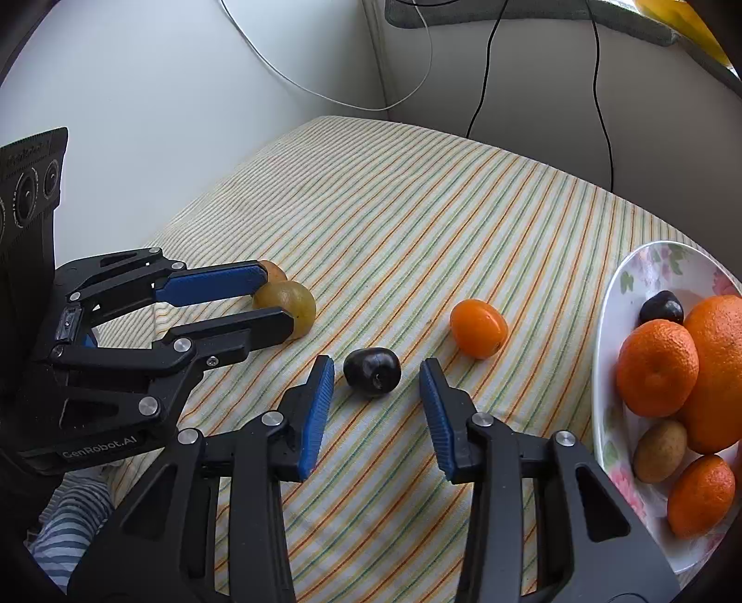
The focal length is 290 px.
Q: In this picture, how far from the camera is the dark plum at <372, 371>?
A: 11.1 centimeters
Q: In this picture, how far from the camera is the floral bowl at <608, 324>?
A: 8.4 centimeters
Q: In this picture, how far from the camera is the small orange at <478, 328>?
A: 11.2 centimeters
Q: The dark plum at <372, 371> width?
A: 2.3 centimeters
